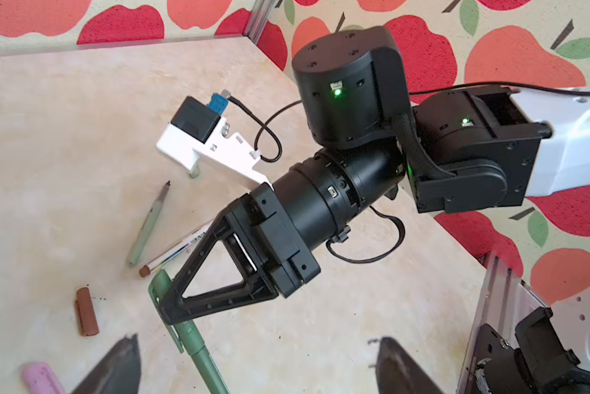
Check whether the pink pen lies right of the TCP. No
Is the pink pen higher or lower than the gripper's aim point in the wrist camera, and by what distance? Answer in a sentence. Seen from the wrist camera, the pink pen sits off the gripper axis vertically, at 185 mm down.
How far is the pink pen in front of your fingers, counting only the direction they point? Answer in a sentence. The axial distance from the jaws to the pink pen is 115 mm.
